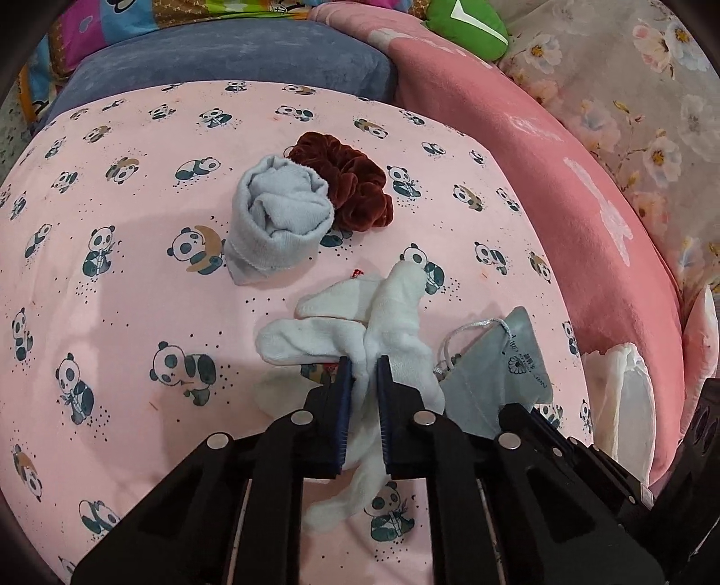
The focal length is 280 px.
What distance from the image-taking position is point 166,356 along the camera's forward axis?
0.103m

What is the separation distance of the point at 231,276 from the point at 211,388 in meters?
0.058

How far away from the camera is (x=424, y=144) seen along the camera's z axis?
0.830 ft

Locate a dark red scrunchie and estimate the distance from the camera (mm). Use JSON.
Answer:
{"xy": [351, 179], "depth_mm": 138}

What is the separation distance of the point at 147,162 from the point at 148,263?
0.095m

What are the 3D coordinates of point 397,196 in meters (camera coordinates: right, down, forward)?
(0.023, -0.074, 0.199)

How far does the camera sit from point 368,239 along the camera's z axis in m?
0.171

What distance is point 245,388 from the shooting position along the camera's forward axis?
4.41 inches

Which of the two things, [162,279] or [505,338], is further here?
[505,338]

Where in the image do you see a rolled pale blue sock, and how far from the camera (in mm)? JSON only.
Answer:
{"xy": [276, 216], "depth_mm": 99}

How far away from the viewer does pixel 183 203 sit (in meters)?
0.136

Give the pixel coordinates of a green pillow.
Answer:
(463, 22)

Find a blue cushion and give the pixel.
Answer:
(234,59)

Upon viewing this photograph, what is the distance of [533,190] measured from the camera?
34.6cm

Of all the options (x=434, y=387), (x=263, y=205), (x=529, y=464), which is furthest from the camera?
(x=434, y=387)

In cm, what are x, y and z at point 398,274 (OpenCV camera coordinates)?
(1.6, -1.0, 13.8)

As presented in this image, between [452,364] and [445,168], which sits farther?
[445,168]

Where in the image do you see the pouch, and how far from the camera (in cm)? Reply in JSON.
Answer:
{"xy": [500, 365], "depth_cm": 14.8}

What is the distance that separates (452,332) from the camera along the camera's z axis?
16.4 cm

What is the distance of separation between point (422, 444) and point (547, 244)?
0.409 m

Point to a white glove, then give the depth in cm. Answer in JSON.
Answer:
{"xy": [386, 310], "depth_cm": 12.7}

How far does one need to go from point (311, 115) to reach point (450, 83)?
13.23 inches

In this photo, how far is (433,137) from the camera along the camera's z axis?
10.69 inches
